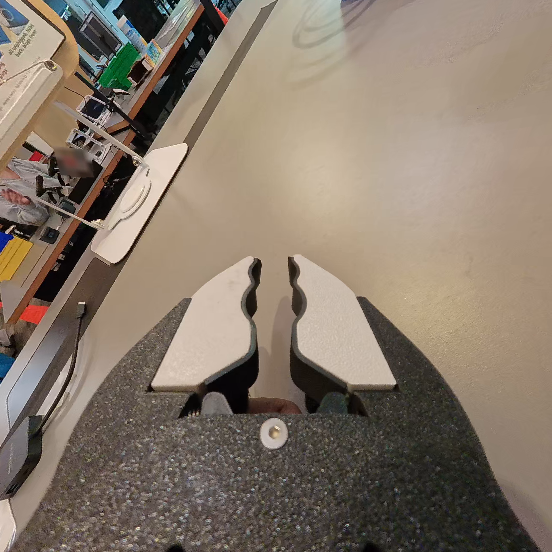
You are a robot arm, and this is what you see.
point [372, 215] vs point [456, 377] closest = Point [456, 377].
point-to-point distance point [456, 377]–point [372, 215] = 4.2 inches.
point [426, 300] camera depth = 5.0 inches.
